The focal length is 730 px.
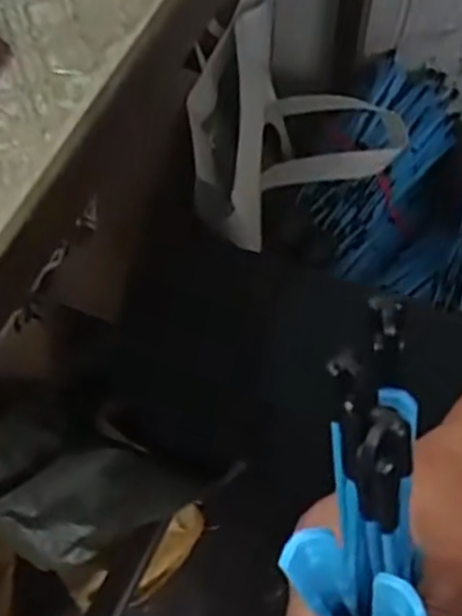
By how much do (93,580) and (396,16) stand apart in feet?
2.50

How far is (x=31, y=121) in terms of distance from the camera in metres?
0.29

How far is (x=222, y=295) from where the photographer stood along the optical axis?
643mm

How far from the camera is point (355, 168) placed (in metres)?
0.66

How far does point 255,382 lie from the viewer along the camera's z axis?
26.90 inches

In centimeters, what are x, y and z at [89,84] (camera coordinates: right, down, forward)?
(-5.8, -9.1, 30.2)

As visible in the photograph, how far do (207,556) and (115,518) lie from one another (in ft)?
0.48

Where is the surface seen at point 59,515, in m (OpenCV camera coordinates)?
(-0.198, 0.241, 0.865)

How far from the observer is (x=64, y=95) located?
0.30m

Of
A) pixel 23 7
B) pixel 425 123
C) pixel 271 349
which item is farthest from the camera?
pixel 425 123

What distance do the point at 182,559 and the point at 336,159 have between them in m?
0.57

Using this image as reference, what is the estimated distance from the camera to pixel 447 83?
33.25 inches

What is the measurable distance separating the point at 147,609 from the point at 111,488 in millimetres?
170

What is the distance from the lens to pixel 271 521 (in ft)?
3.18

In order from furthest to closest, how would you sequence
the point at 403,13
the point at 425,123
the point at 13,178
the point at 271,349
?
the point at 425,123
the point at 403,13
the point at 271,349
the point at 13,178

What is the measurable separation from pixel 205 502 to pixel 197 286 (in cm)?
40.0

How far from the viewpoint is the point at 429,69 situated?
2.746ft

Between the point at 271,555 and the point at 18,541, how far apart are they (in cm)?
31.6

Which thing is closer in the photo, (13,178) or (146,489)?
(13,178)

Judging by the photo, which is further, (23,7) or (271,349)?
(271,349)

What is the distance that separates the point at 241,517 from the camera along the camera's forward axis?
3.179 ft

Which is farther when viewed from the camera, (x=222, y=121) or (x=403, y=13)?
(x=403, y=13)

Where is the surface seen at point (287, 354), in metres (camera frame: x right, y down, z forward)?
(0.051, 0.042, 0.657)
